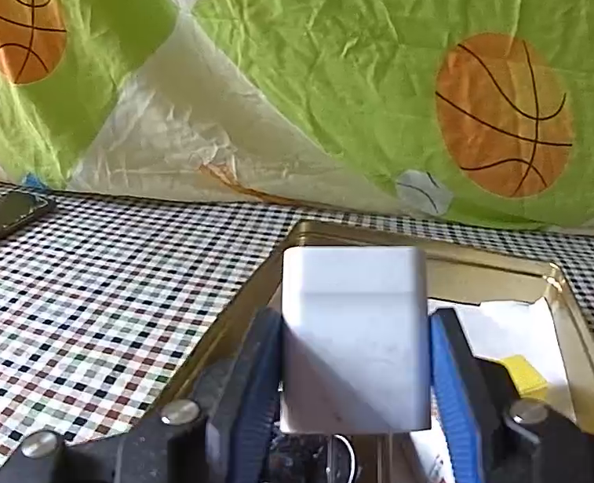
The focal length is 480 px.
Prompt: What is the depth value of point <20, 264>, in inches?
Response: 14.0

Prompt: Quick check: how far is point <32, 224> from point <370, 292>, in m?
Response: 0.417

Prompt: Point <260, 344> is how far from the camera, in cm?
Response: 10.4

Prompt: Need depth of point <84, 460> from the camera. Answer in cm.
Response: 7.3

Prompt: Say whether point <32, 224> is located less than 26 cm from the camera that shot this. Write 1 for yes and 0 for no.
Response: 0

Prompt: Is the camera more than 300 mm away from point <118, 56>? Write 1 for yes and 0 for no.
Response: 1

